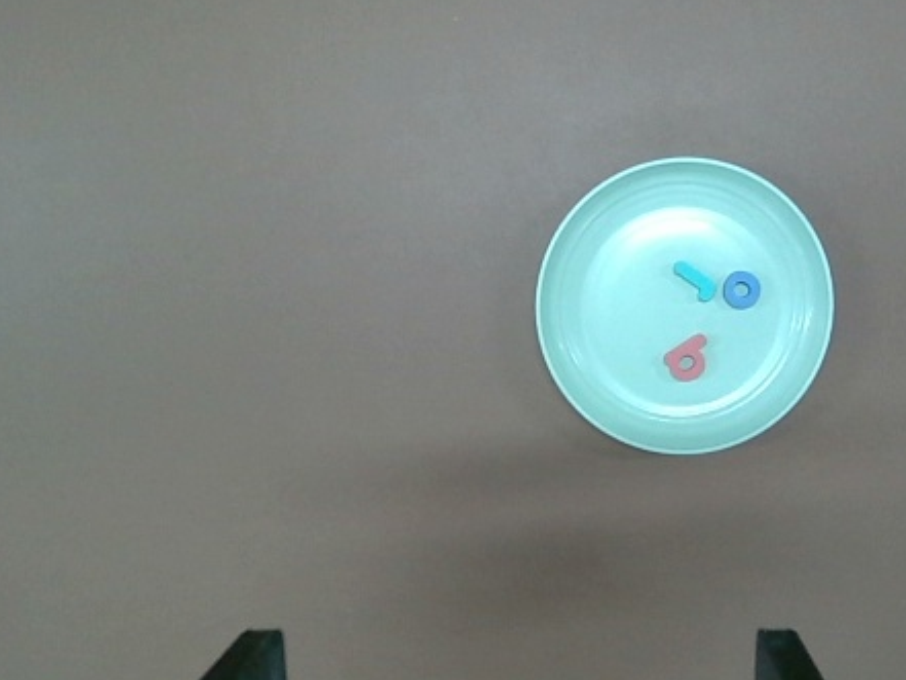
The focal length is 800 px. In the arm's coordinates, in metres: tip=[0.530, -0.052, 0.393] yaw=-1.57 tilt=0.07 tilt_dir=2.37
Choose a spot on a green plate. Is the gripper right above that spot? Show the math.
Green plate: at (683, 296)
Spot straight below the gripper: (584, 361)
Error right in the picture ≈ 0.068 m
Error up in the picture ≈ 0.042 m
Picture right, in the arm's axes = (cos(yaw), sin(yaw)) = (cos(-1.57), sin(-1.57)) = (0.001, -1.000)
Picture up, in the arm's axes = (-sin(yaw), cos(yaw)) = (1.000, 0.001)
Move = error right · picture right + error up · picture up = 0.068 · (0.001, -1.000) + 0.042 · (1.000, 0.001) = (0.042, -0.068) m
New position = tip + move = (0.530, -0.052) + (0.042, -0.068) = (0.572, -0.120) m
Length of the move = √(0.042² + (-0.068)²) = 0.080 m
Lined up (within 0.02 m)? 0.080 ≥ 0.02, so no
